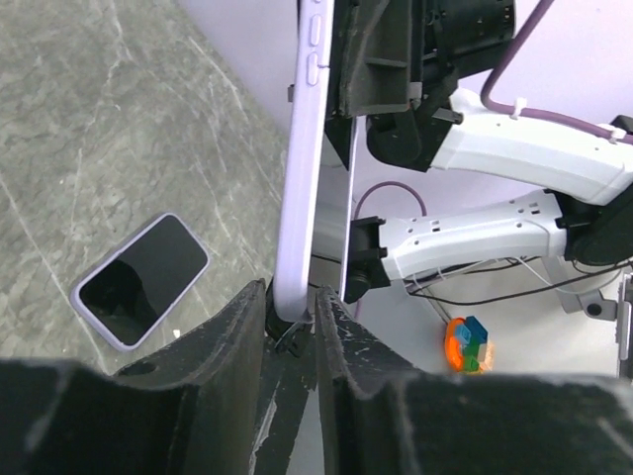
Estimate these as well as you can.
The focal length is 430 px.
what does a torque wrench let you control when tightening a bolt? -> how much torque is applied
When you look at this picture and think about how far things are from the camera, which would you say is nearer, pixel [536, 102] or pixel [484, 53]? -> pixel [484, 53]
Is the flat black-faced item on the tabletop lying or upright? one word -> Lying
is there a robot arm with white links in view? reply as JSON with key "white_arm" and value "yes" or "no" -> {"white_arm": "yes"}
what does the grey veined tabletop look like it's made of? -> marble or a marble-look surface
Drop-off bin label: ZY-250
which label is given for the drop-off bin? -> The drop-off bin label is ZY-250.
